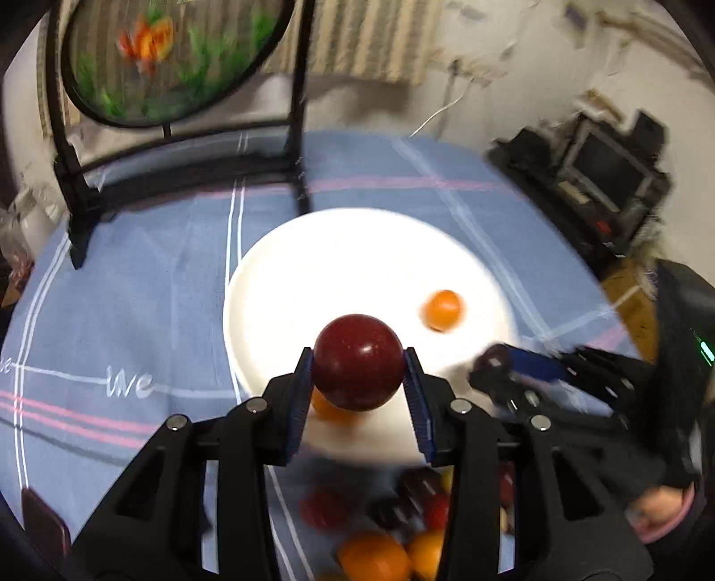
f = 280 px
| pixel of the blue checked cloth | 157,277 |
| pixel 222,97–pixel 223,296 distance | 9 inches |
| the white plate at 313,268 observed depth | 11 inches |
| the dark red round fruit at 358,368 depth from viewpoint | 4 inches |
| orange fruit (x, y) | 441,309 |
